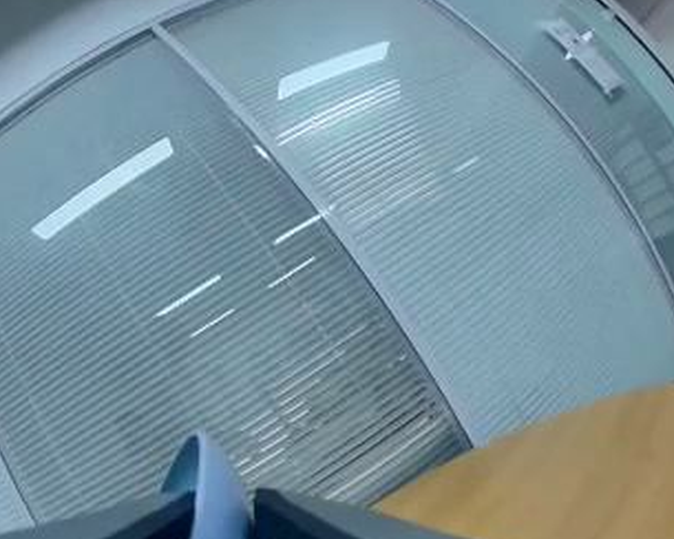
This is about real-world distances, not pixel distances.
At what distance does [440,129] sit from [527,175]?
0.324 m

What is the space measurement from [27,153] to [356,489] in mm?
1431

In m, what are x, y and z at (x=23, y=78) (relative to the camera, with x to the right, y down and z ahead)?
(-1.133, -0.838, 0.881)

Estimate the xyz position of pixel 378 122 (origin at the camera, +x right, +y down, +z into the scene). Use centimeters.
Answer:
(14.0, -45.0, 104.7)

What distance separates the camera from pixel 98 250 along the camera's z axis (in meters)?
0.752

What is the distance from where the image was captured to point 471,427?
0.789 metres

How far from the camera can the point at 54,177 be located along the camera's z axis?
0.791 meters

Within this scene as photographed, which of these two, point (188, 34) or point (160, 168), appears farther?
point (188, 34)

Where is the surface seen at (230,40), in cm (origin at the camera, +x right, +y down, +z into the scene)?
(-32.2, -82.9, 107.0)

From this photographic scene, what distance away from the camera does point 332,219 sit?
2.930ft

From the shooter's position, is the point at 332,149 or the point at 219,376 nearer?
the point at 219,376

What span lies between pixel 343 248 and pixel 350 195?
0.161 m

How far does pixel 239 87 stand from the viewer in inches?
39.24

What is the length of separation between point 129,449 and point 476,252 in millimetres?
1063

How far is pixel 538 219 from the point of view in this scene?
1.070 meters

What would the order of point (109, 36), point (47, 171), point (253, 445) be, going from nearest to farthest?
point (253, 445), point (47, 171), point (109, 36)

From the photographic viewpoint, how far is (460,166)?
1.059m

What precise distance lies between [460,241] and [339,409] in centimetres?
56.8

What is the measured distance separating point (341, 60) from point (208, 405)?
1165mm

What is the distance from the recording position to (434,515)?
20.81 inches

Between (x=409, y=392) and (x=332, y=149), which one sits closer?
(x=409, y=392)

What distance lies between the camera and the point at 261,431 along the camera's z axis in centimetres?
70.6

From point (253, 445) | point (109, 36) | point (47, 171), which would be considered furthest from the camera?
point (109, 36)
